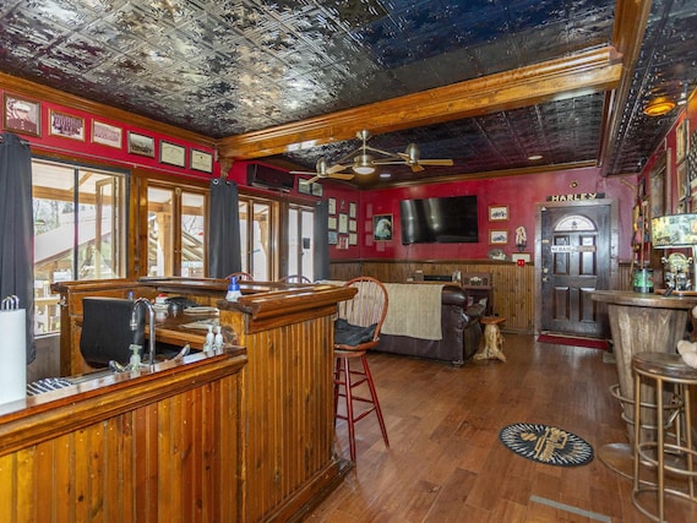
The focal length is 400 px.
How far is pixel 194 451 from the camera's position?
4.64 ft

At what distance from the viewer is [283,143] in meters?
4.61

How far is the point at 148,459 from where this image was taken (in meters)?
1.27

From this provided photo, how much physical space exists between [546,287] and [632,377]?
4156 millimetres

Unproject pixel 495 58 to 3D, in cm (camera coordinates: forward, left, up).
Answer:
(292, -109, 150)

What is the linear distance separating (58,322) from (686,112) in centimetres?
567

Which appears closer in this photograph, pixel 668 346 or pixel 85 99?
pixel 668 346

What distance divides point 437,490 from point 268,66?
3145mm

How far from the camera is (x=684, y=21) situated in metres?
2.01

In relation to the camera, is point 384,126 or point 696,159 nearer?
point 696,159

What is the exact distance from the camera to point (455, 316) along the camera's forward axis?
4.46 meters

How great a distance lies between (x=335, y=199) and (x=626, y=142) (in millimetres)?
4734

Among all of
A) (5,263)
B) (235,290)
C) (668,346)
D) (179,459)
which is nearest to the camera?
(179,459)

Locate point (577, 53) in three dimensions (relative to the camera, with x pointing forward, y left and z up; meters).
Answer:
(2.83, -1.64, 1.49)

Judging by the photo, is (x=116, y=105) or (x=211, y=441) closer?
(x=211, y=441)

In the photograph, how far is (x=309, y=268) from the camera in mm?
7038

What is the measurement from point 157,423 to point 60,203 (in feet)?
11.6

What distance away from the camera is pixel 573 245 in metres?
6.23

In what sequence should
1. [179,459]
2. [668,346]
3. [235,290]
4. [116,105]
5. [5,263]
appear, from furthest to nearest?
1. [116,105]
2. [5,263]
3. [668,346]
4. [235,290]
5. [179,459]

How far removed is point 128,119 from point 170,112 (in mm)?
454

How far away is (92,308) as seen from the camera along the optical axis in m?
1.97

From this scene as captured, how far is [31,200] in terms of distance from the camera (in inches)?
134

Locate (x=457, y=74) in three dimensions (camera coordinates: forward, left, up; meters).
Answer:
(3.18, -0.88, 1.51)
